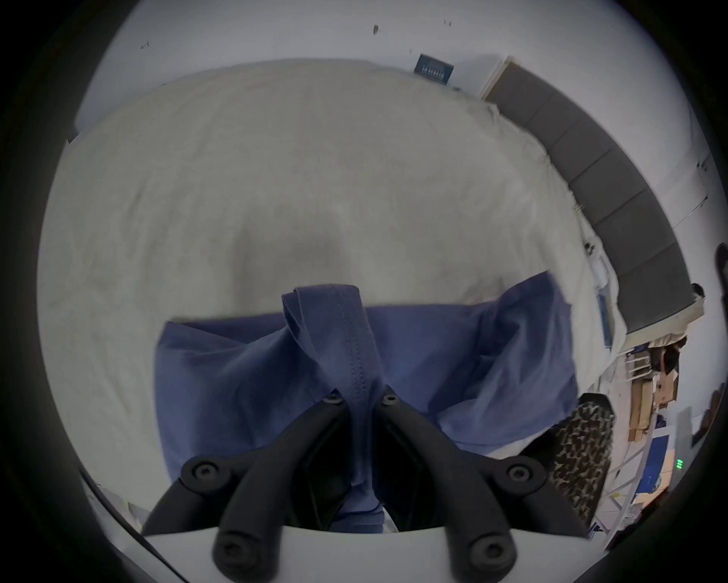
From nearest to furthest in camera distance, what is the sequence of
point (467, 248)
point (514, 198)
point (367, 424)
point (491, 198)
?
point (367, 424), point (467, 248), point (491, 198), point (514, 198)

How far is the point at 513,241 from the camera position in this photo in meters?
0.26

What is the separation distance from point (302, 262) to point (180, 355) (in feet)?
0.41

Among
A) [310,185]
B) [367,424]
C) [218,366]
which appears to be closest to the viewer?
[367,424]

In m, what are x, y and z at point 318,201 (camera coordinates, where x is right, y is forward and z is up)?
(-0.046, 0.199, 0.091)

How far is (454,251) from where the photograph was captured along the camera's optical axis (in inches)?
8.77

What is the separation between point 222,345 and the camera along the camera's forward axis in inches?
5.26

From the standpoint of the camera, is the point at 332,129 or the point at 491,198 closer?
the point at 332,129

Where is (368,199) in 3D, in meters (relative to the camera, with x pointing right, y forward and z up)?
(0.004, 0.216, 0.099)

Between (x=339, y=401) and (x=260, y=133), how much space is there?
320mm

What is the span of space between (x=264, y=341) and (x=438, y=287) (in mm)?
161

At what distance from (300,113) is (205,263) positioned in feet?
0.90

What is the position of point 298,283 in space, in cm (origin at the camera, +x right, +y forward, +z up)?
(-5.3, 16.8, 0.7)

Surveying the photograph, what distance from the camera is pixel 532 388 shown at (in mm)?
131

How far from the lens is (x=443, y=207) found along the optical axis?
24.3 centimetres

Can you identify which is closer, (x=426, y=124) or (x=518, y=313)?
(x=518, y=313)

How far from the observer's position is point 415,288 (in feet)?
0.64

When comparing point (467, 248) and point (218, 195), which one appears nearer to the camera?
point (218, 195)

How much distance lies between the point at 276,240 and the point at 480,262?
222 millimetres

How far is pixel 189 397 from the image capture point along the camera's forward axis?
108mm

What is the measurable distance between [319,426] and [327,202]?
0.634 ft

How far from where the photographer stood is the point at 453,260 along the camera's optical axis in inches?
8.62

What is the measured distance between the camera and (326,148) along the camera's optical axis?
23.0cm
